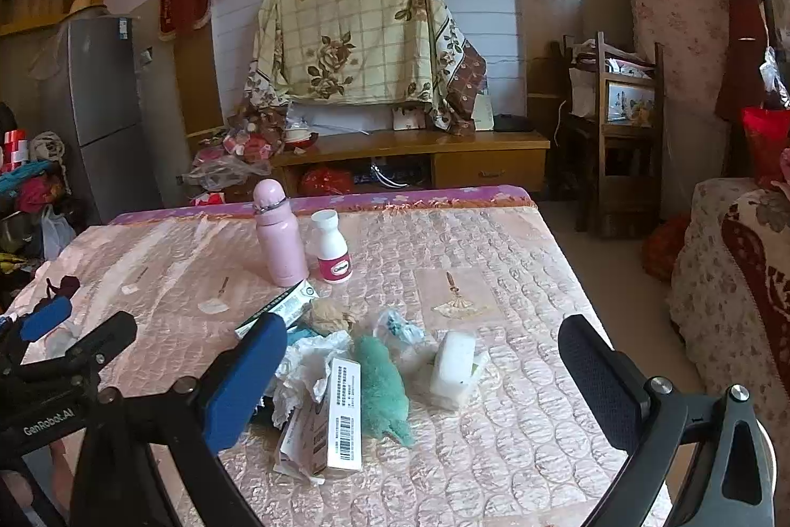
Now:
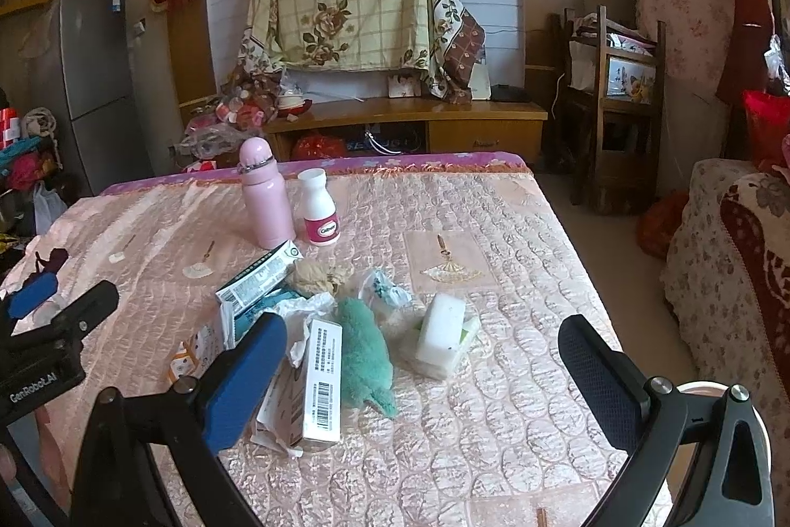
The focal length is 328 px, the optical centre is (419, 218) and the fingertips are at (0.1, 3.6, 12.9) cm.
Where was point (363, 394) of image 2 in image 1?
[382, 426]
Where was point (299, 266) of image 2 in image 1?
[315, 305]
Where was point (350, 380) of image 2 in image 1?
[369, 413]
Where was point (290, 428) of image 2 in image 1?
[312, 458]
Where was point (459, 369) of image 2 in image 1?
[470, 400]
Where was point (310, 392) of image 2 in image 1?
[333, 425]
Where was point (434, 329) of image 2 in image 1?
[447, 364]
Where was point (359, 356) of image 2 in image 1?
[377, 391]
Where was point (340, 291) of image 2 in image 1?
[355, 329]
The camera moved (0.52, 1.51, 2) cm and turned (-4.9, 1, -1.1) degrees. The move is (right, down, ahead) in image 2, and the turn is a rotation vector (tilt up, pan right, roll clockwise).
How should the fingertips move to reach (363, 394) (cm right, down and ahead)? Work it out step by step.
Match in image 1: (382, 426)
Lens distortion: large, but it mostly cancels out here
Without the rotation = (382, 426) rotated by (4.9, -1, 1.1) degrees = (375, 388)
Parallax in x = 375 − 363 = 12 px
Pixels from centre = 375 − 419 = -44 px
Depth = (focal length × move right − pixels from centre × move ahead) / parallax = (328 × 0.52 − (-44) × 2) / 12 = (170.56 − (-88)) / 12 = 258.56 / 12 = 21.5 cm
Right of the camera ≈ -4.2 cm
Down from the camera ≈ 13.0 cm
From the fingertips = (right, down, depth) − fingertips = (-4.2, 13.0, 21.5) − (0.1, 3.6, 12.9) = (-4.3, 9.4, 8.6) cm
Between the fingers? no
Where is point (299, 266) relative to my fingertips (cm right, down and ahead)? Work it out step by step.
Match in image 1: (315, 305)
Lens distortion: too large to triangulate
Depth ≈ 35.7 cm
Right of the camera ≈ -13.9 cm
Down from the camera ≈ 5.5 cm
From the fingertips = (right, down, depth) − fingertips = (-13.9, 5.5, 35.7) − (0.1, 3.6, 12.9) = (-14.0, 1.9, 22.8) cm
Between the fingers? no
